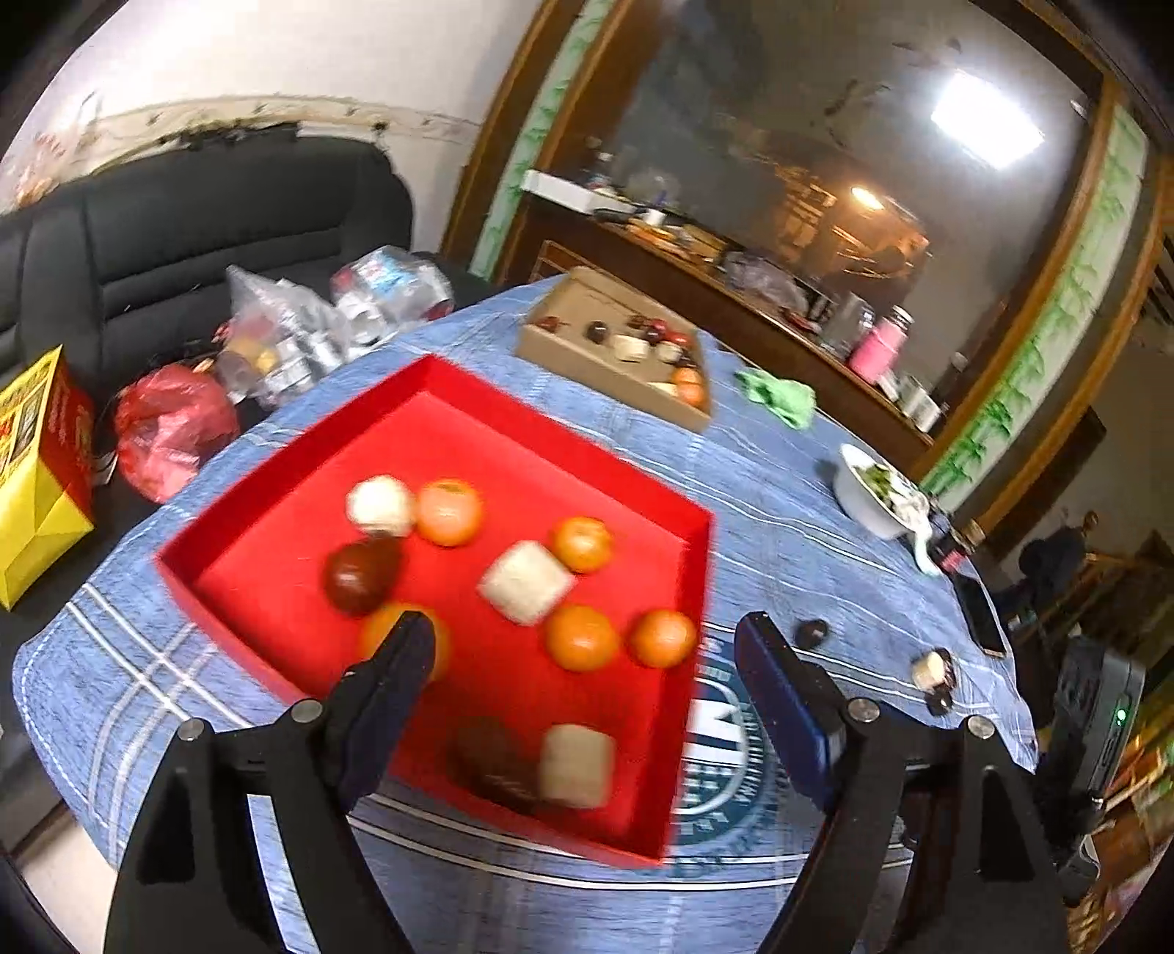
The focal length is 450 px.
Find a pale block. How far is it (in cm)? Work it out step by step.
Pixel: (524, 583)
Edge pixels: (498, 610), (553, 555)
Apparent span = √((553 − 498)² + (610 − 555)²) = 78 px
True span ≈ 3.8 cm
Depth = focal length × true span ÷ apparent span = 450 × 3.8 ÷ 78 = 21.9 cm
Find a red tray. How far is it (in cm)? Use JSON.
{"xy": [683, 690], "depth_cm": 20.5}
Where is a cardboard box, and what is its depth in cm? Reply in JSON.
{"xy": [609, 374], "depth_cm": 40.6}
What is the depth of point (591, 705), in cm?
20.4
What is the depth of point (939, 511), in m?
0.562
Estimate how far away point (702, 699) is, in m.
0.233
